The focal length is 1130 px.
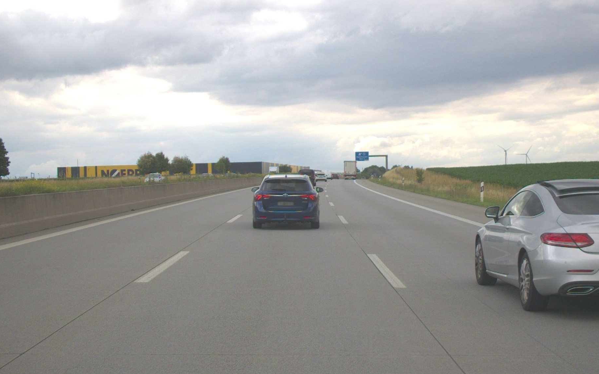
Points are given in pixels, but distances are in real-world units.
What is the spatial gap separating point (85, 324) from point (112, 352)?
177cm

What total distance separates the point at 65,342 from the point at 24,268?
7668mm

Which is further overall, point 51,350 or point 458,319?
point 458,319

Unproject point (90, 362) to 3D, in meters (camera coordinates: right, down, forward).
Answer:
(-1.67, 1.39, 9.00)

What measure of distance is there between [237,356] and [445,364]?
1.70m

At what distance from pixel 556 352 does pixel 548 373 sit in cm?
115

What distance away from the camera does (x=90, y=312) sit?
479 inches

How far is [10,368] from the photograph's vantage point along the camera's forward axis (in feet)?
28.4

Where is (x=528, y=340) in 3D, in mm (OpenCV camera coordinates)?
(2072, 1388, 10223)

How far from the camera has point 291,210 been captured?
27.6 m

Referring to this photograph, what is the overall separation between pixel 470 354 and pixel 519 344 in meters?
0.82

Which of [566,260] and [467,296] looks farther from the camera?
[467,296]

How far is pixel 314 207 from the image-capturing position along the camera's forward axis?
2766 cm

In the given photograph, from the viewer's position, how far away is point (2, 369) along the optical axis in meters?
8.66

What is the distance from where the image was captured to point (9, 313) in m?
12.0

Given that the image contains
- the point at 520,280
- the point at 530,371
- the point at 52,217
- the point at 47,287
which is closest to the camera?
the point at 530,371

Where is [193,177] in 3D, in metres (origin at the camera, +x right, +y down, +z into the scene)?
(-6.70, -0.58, 71.13)

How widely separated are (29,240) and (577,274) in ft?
53.7

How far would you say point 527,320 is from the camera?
11.6 m

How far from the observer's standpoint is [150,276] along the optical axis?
16.1 meters

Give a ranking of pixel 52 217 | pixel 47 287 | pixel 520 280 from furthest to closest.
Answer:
pixel 52 217 > pixel 47 287 > pixel 520 280

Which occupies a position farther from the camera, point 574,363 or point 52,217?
point 52,217

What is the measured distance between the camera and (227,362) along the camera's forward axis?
8995mm
